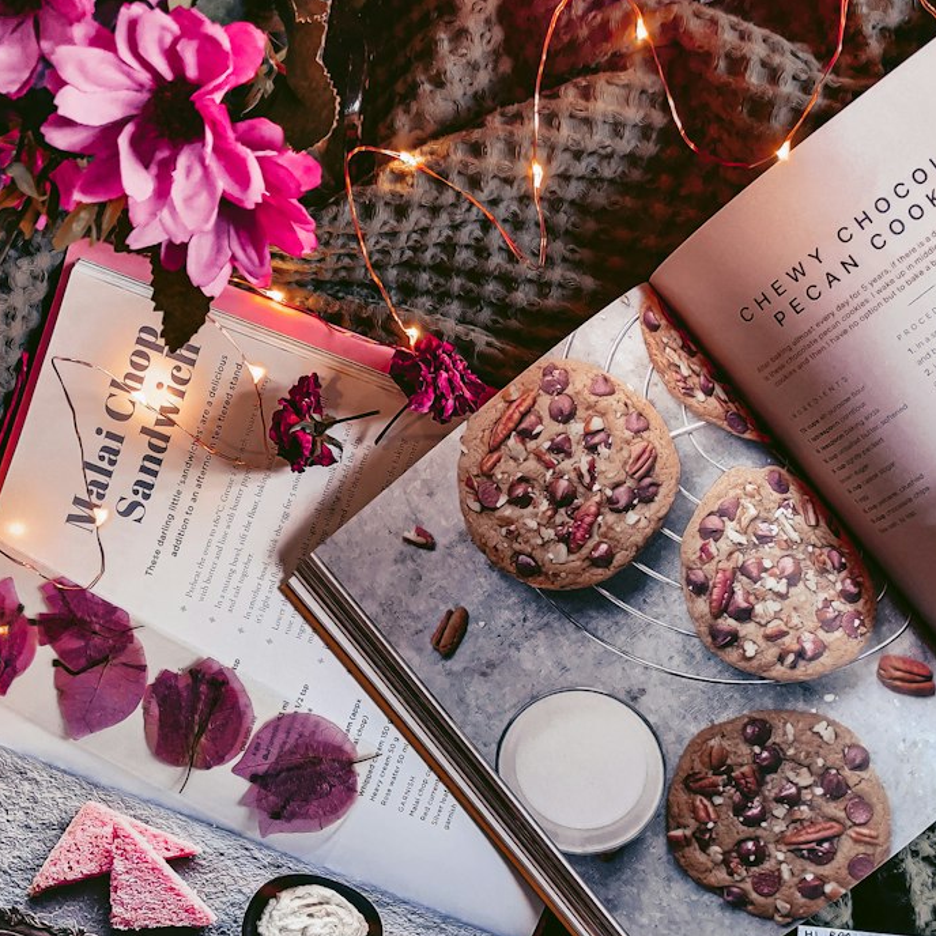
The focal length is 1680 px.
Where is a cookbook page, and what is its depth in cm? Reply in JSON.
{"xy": [197, 600], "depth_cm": 55.9}
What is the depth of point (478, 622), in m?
0.55
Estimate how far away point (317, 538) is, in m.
0.56
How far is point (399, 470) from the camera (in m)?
0.56
